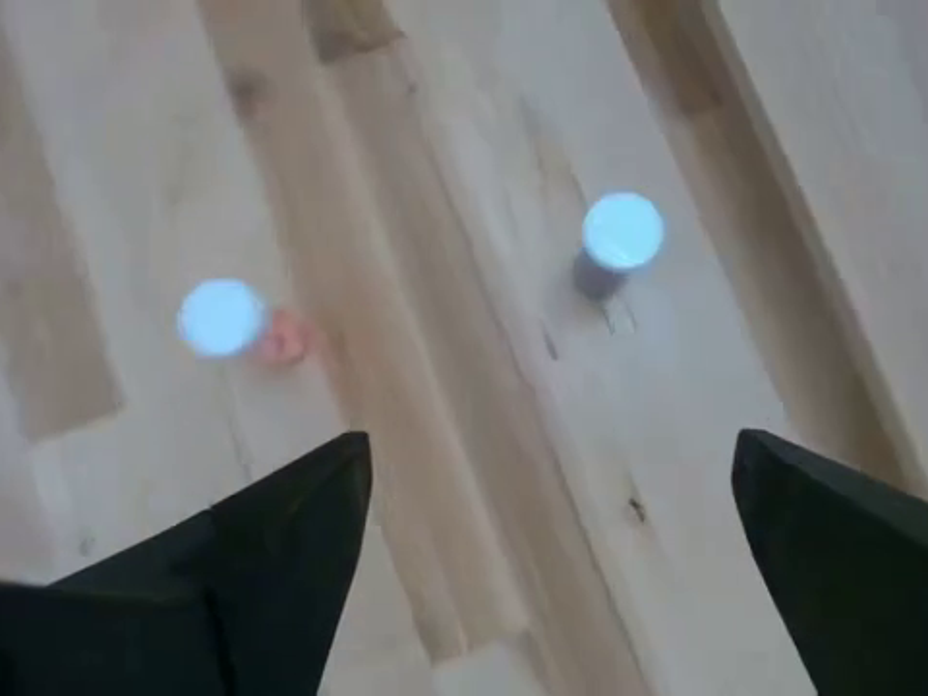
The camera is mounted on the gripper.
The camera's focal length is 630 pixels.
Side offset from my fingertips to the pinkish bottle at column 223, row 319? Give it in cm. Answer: left: 10.3 cm
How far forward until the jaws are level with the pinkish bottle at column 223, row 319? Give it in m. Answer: around 0.106 m
